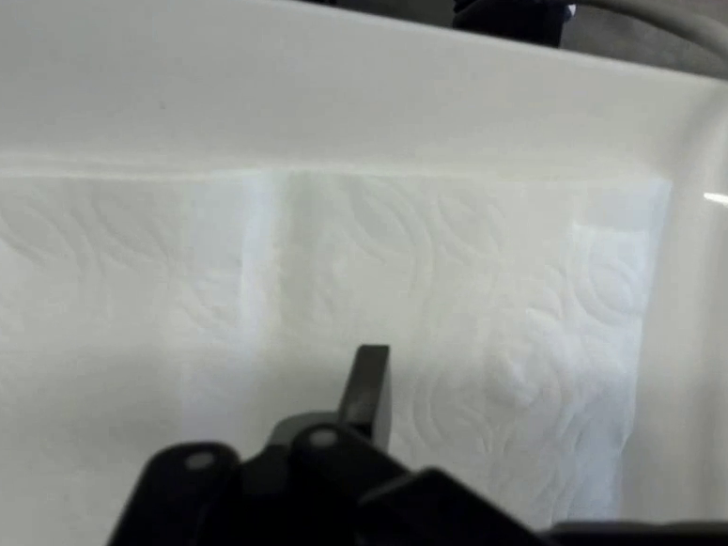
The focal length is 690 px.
How far from the camera would you say the surface at (282, 59) is?
1. 17.7 in
2. 80.8 in
3. 37.8 in
4. 8.3 in
4. 8.3 in
From the camera, how far is the surface at (468, 377)?
1. 24.8 in
2. 15.5 in
3. 9.6 in
3. 9.6 in
I want to know how far the surface at (614, 469) is from the camera.
1. 33.7 in
2. 18.5 in
3. 10.2 in
4. 61.3 in
3. 10.2 in
Checking: how far is the surface at (36, 154) from my camera right now?
1. 4.1 in
2. 8.6 in
2. 8.6 in
What's the camera's distance to the surface at (639, 48)?
1. 27.7 in
2. 39.5 in
3. 13.6 in
4. 19.4 in
2. 39.5 in
does the surface at (97, 444) sit further than 20 in away from the lens
1. Yes
2. No
2. No
Give me the range from the camera to the surface at (155, 385).
1. 9.4 in
2. 5.3 in
3. 3.0 in
1. 9.4 in
